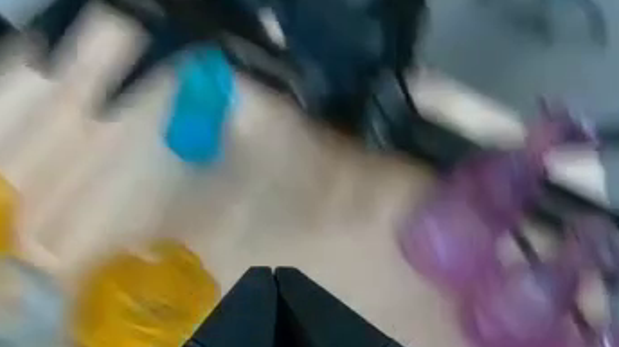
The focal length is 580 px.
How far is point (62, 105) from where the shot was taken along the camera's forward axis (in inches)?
23.21

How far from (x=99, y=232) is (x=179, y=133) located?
134 millimetres

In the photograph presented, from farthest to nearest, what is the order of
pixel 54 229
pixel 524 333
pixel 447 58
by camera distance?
pixel 447 58, pixel 54 229, pixel 524 333

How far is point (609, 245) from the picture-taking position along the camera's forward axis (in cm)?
34.2

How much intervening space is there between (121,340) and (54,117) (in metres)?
0.412

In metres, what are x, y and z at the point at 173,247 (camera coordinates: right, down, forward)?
(-0.061, 0.033, 0.256)

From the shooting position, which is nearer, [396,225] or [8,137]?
[396,225]

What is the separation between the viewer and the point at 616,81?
9.185 feet

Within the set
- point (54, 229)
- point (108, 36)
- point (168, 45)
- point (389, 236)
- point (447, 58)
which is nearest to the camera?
point (168, 45)

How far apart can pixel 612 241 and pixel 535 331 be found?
7.2 cm

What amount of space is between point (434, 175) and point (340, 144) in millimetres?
121

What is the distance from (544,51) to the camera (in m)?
2.752

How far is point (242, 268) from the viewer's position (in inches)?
21.60

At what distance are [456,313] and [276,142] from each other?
0.317 metres

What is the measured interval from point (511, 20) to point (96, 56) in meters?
2.542

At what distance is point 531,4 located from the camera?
118.44 inches

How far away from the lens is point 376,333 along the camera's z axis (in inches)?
3.02

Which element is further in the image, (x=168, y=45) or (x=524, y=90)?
(x=524, y=90)

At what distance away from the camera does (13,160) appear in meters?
0.525

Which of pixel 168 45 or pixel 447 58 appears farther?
pixel 447 58

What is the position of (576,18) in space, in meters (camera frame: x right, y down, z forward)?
(1.281, -0.751, 3.063)

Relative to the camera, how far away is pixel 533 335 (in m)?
0.374

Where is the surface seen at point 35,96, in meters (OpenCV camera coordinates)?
(-0.290, -0.082, 0.583)
